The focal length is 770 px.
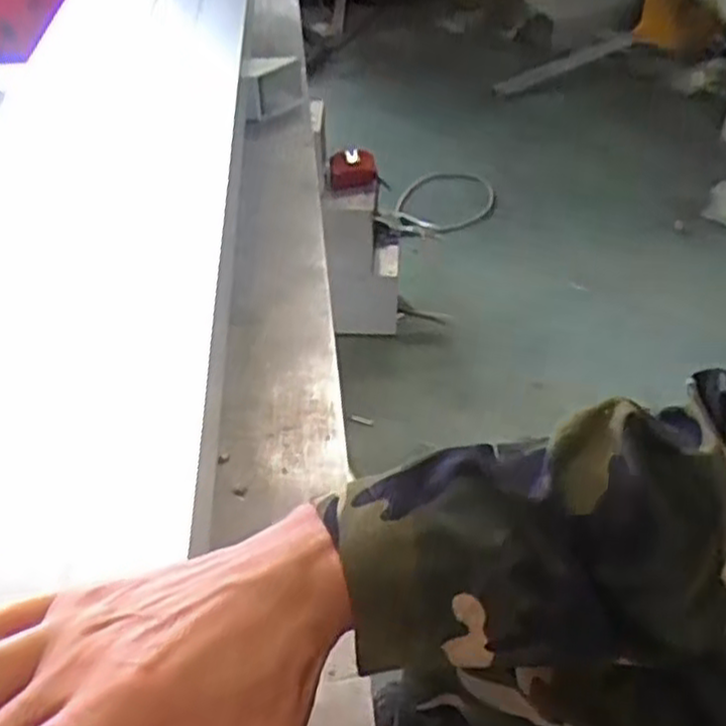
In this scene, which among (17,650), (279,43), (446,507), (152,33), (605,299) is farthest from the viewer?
(605,299)

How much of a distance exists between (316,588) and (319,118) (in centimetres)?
87.5

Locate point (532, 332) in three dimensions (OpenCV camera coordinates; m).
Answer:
(0.320, -0.058, 1.453)

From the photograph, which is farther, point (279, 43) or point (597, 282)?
point (597, 282)

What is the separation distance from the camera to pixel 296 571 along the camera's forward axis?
0.290 metres

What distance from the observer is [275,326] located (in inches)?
23.81

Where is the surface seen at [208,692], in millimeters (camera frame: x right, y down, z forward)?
(-52, 110, 258)

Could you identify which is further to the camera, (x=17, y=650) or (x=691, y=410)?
(x=691, y=410)

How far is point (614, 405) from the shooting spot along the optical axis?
0.362m

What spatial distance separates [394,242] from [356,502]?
92.4 cm

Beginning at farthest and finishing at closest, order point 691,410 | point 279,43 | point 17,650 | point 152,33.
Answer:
point 279,43
point 152,33
point 691,410
point 17,650

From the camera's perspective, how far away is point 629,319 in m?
1.362

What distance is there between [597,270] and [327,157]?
55.5 centimetres

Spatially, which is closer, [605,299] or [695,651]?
[695,651]

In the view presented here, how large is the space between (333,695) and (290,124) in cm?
62.0

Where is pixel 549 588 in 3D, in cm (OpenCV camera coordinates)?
(7.7, 9.4, 32.1)

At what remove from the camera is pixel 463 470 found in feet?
1.088

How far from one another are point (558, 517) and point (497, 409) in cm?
85.8

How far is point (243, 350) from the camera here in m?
0.584

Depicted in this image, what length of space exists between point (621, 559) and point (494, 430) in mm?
854

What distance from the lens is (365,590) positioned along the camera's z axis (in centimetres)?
30.2

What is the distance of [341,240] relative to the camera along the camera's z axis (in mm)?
1084

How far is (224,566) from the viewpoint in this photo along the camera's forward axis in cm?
29.4
